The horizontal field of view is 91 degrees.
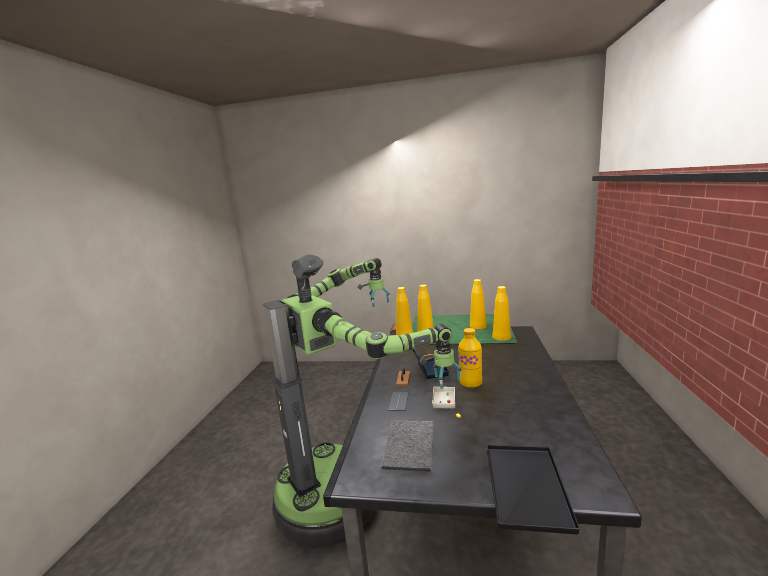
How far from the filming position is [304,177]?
11.628 ft

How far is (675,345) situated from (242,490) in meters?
2.659

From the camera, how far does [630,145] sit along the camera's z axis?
245.0 centimetres

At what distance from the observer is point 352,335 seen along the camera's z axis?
1591 millimetres

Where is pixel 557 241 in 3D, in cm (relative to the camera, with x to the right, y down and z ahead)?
(153.4, -41.1, 333.6)

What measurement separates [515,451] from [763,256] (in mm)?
1207

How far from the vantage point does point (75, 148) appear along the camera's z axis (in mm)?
2177

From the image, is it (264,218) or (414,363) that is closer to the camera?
(414,363)

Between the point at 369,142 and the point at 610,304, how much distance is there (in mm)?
2384

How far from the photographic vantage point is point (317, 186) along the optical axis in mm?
3548

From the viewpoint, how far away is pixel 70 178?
2.142m

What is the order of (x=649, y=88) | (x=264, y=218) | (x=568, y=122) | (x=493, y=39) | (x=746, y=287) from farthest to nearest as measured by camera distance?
(x=264, y=218) → (x=568, y=122) → (x=493, y=39) → (x=649, y=88) → (x=746, y=287)

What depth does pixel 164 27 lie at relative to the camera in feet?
6.096

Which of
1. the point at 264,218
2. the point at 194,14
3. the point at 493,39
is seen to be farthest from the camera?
the point at 264,218

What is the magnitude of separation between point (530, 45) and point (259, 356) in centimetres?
372.1

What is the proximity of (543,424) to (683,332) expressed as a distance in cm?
106.4

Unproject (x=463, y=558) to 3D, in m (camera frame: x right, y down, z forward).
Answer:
(0.383, 1.303, 1.818)

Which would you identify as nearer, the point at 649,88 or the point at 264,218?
the point at 649,88

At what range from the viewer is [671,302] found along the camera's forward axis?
205.9 centimetres

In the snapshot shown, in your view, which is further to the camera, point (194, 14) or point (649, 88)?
point (649, 88)

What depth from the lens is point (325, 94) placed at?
3315 millimetres

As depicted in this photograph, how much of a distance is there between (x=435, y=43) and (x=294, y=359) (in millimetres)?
2123

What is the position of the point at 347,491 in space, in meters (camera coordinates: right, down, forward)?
(-0.123, 0.685, 1.271)
